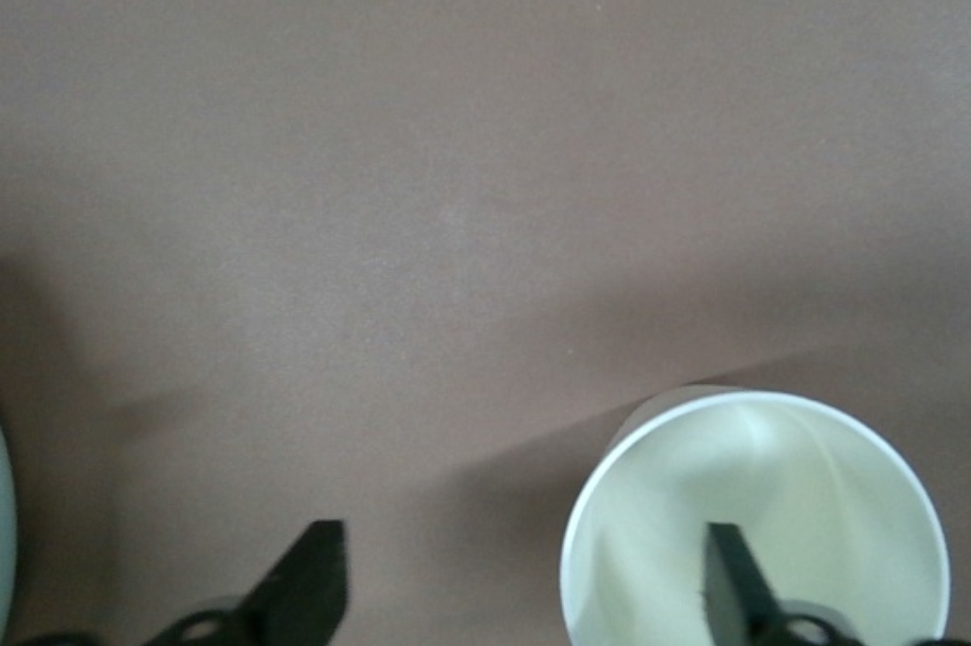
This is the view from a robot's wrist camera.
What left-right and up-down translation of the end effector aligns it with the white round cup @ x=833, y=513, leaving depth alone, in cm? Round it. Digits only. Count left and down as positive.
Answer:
(-8, -1)
